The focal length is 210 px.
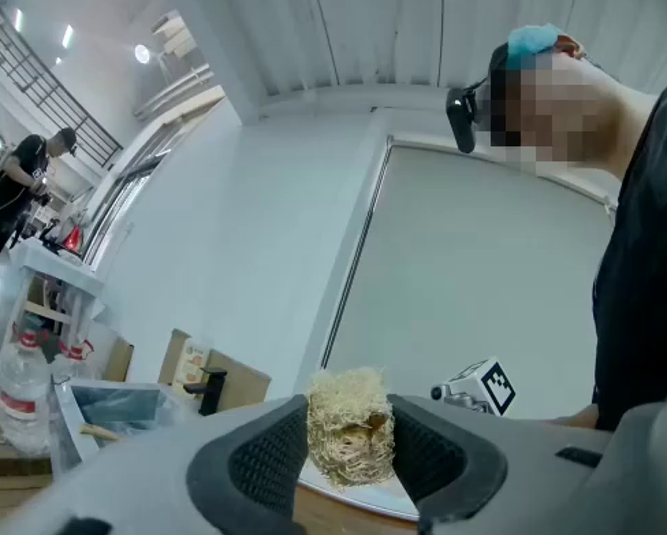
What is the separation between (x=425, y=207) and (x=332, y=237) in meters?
0.598

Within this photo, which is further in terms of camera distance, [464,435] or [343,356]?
[343,356]

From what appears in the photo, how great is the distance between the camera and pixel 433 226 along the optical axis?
1024 millimetres

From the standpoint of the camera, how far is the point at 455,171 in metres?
1.165

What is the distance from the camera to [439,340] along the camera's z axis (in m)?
0.772

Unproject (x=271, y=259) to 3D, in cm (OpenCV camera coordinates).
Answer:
(-27.7, -3.9, 90.8)

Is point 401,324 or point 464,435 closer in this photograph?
point 464,435

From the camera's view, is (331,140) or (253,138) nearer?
(331,140)

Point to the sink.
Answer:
[115, 407]

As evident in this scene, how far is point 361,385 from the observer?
0.301 feet

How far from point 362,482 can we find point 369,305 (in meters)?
0.868

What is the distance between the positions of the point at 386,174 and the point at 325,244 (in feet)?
2.412

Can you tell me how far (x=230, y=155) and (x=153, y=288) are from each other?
1145 mm

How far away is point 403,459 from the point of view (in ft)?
0.205

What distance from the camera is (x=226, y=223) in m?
1.110

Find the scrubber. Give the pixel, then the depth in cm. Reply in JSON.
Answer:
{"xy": [349, 420], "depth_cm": 7.3}

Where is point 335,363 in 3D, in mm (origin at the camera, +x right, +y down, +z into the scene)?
(6, 414, 833)

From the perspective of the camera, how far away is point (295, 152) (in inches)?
50.11

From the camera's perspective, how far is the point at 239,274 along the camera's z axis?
0.915 metres
